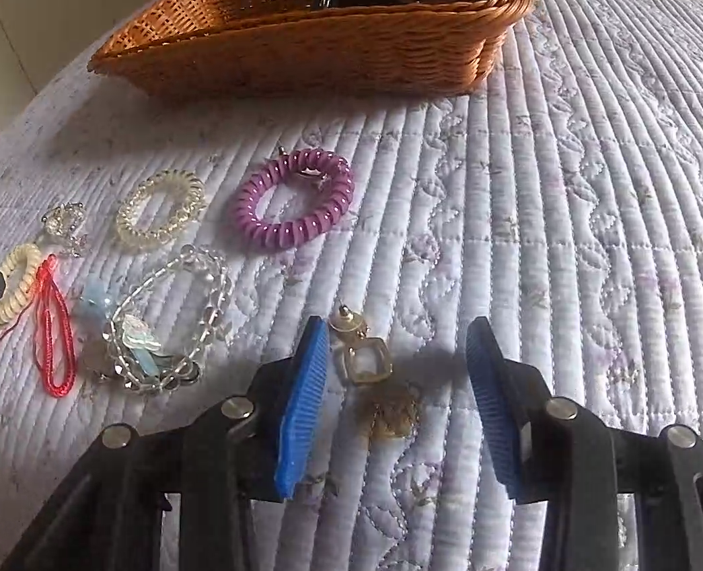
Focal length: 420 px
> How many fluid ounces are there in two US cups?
There are 16 US fluid ounces in two US cups.
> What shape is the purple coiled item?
It is shaped like a ring.
> Depth reading at the spot at 109,344 (centimetres)? Just the number.
14.6
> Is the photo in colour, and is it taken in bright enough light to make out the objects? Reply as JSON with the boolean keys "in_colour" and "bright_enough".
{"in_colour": true, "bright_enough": true}
> What distance is the quilted bed at 671,198 from the camera at (centimetres)? Just the number.
14.2
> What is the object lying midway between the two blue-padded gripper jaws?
It is a gold-coloured dangling earring.
